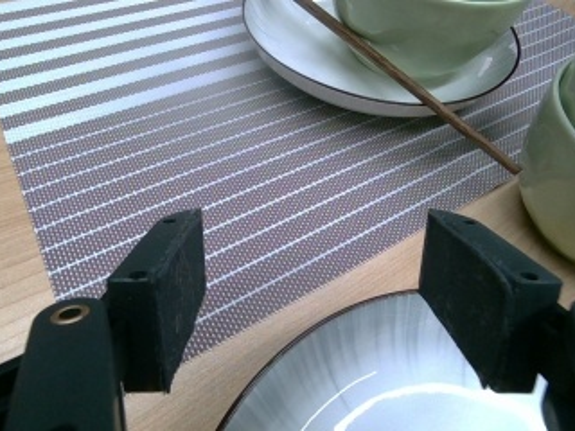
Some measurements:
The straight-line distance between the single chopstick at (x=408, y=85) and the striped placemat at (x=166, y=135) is 13.7 cm.
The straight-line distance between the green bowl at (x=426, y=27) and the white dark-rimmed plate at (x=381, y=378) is 17.5 cm.
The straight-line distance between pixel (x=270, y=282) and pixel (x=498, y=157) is 12.3 cm.
